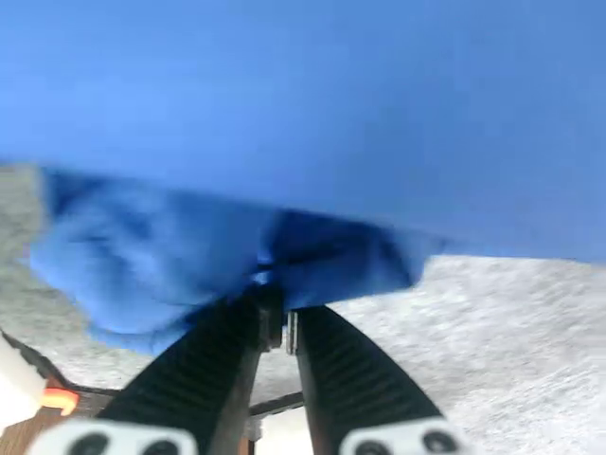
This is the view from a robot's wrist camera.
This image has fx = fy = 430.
Estimate depth: the surface at (x=154, y=437). Use cm. Return JSON.

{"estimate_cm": 7.3}

Range to the surface at (x=212, y=396), in cm? Return JSON.

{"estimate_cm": 8.8}

Which one is more distant from the lens: the surface at (x=7, y=425) or the surface at (x=129, y=286)? Return JSON.

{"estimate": "surface at (x=7, y=425)"}

What depth does the camera see the surface at (x=254, y=354) at, in cm? Return JSON.

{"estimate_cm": 11.4}

The surface at (x=447, y=432) — depth, in cm? Return JSON.

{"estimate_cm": 7.6}

Estimate the distance from the camera to the surface at (x=39, y=402). Use cm. Return JSON.

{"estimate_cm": 20.6}

